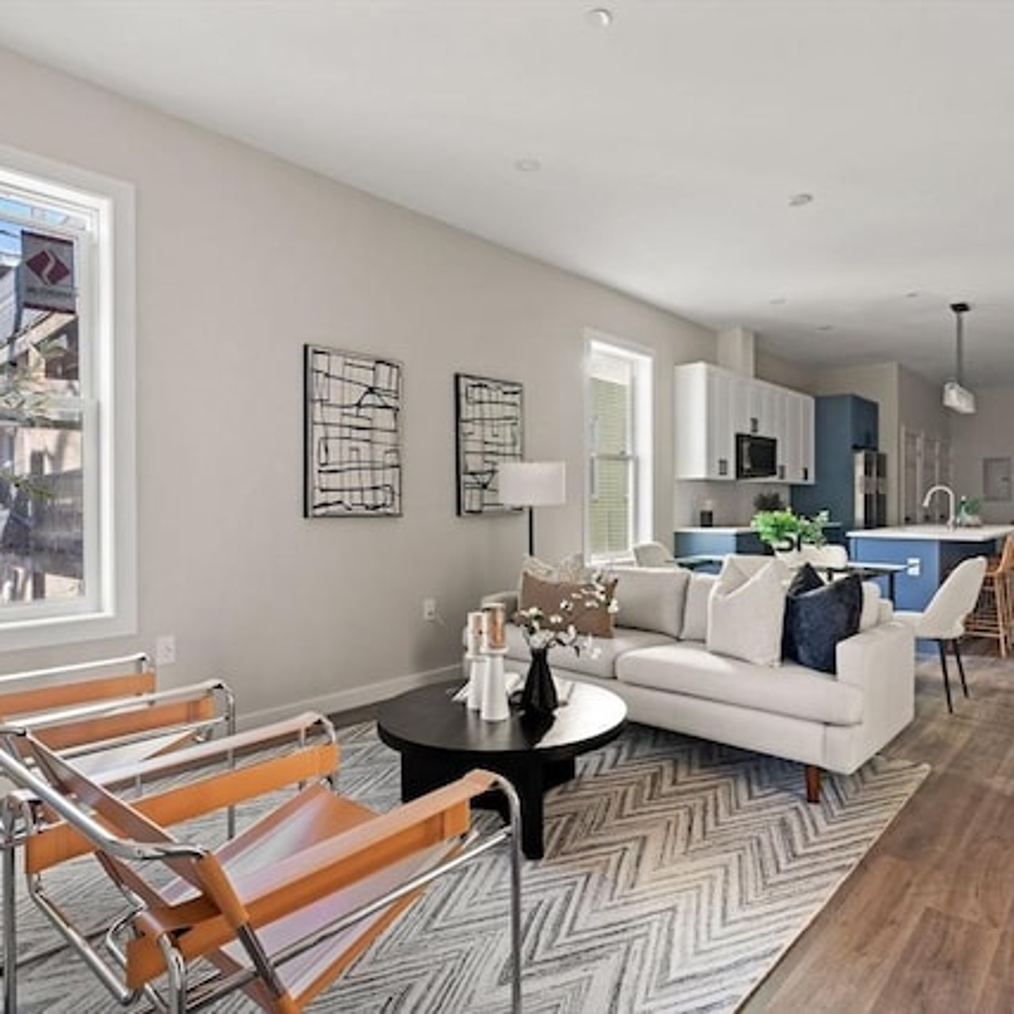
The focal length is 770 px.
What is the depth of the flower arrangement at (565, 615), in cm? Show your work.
Edges: (513, 615), (614, 615)
Actual size ~ 36.5 cm
Size in pixels = 614 - 513 = 101 px
Distance = focal length * actual size / size in pixels = 770 * 36.5 / 101 = 278.3 cm
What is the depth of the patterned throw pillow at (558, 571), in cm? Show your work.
Edges: (521, 568), (593, 569)
Actual size ~ 38.5 cm
Size in pixels = sqrt((593 - 521)**2 + (569 - 568)**2) = 72 px
Distance = focal length * actual size / size in pixels = 770 * 38.5 / 72 = 411.7 cm
